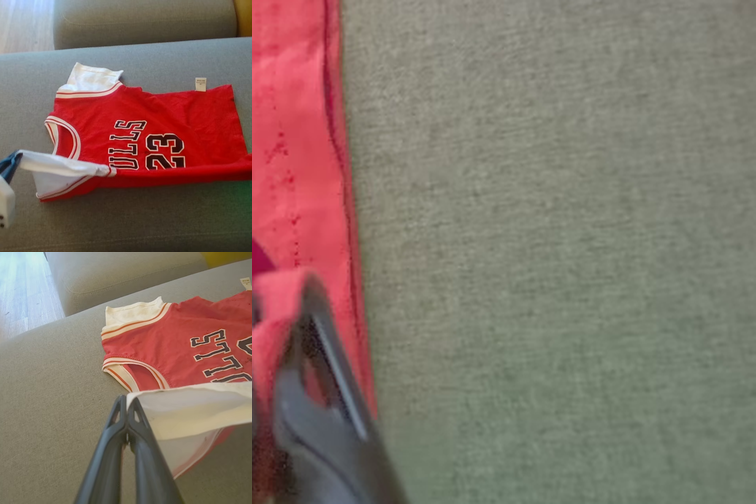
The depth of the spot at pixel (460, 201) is 0.181m.
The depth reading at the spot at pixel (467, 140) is 0.184m.
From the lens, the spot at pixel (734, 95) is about 0.188m away.
